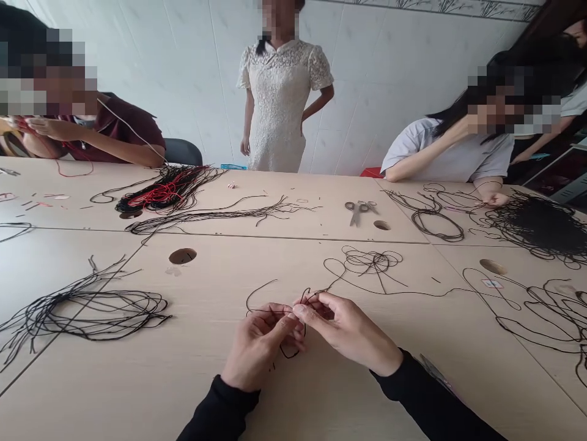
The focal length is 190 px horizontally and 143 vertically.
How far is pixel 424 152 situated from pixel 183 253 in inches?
35.93

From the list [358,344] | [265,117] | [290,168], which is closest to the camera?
[358,344]

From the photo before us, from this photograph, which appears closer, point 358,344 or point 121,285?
point 358,344

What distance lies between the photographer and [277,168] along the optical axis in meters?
1.28

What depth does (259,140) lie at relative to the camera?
1110 mm

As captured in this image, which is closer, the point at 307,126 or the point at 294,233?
the point at 294,233

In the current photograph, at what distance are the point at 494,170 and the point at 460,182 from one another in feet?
0.39

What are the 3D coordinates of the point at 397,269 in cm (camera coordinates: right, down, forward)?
(23.0, 14.4, 42.8)

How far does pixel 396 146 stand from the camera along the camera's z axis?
2.626 feet

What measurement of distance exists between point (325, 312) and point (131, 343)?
11.28 inches

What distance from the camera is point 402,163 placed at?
2.562ft

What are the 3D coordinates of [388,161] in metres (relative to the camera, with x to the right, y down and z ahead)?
(0.398, -0.325, 0.811)

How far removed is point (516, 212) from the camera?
0.69 metres

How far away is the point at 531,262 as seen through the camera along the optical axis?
18.99 inches

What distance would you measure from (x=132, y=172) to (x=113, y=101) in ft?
1.09

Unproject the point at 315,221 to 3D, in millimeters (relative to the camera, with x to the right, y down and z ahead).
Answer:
(64, 4, 555)

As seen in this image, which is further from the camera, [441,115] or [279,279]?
[441,115]

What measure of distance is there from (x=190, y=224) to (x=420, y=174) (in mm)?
955

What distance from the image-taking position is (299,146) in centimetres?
118.2

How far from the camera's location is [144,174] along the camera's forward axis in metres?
0.74

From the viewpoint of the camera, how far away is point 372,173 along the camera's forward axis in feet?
5.25

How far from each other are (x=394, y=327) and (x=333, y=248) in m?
0.22

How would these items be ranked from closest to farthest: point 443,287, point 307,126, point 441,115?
1. point 443,287
2. point 441,115
3. point 307,126
